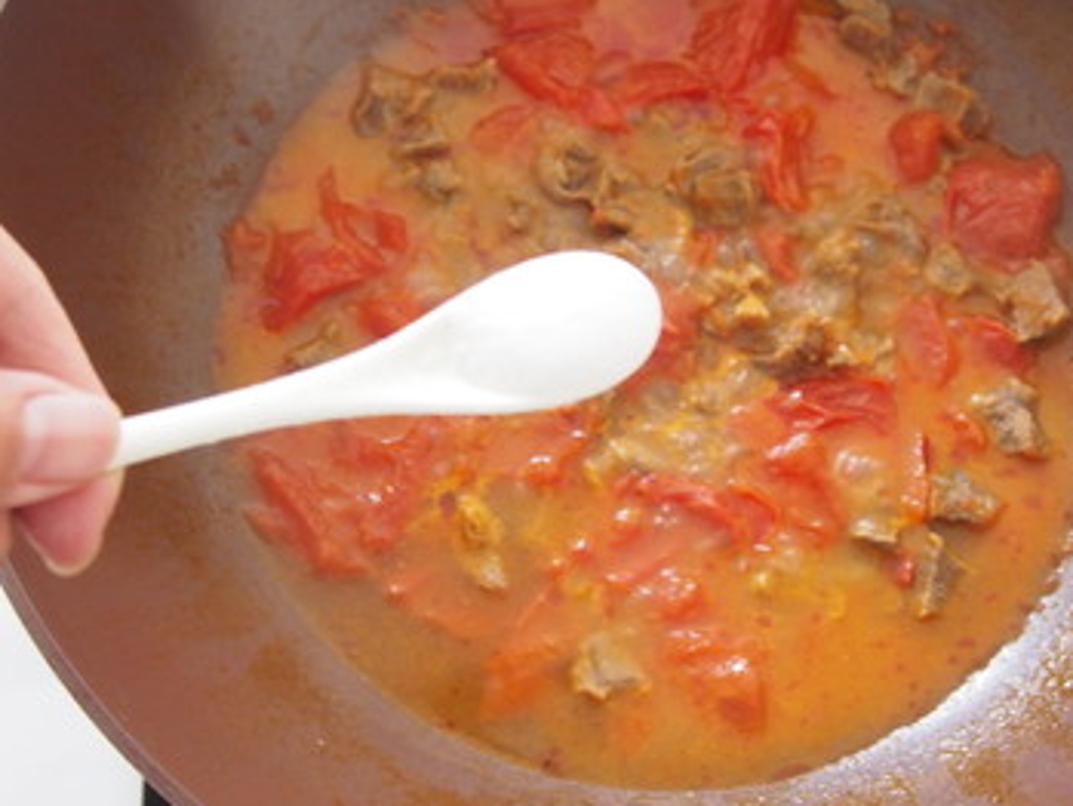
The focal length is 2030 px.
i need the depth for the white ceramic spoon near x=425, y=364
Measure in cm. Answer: 32.5
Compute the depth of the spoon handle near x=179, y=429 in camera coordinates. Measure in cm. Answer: 29.7
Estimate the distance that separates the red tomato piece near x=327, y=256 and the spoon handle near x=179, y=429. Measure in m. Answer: 0.104
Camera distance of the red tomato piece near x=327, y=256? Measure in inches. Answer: 15.6
